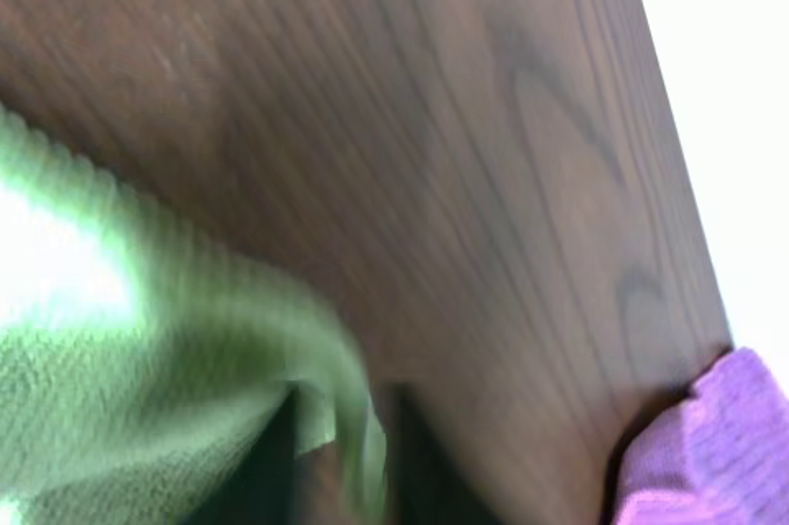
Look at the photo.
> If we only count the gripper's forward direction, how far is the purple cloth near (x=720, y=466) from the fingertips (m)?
About 0.12 meters
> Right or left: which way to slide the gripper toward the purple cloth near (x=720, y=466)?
Right
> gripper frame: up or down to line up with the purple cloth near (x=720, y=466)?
Down
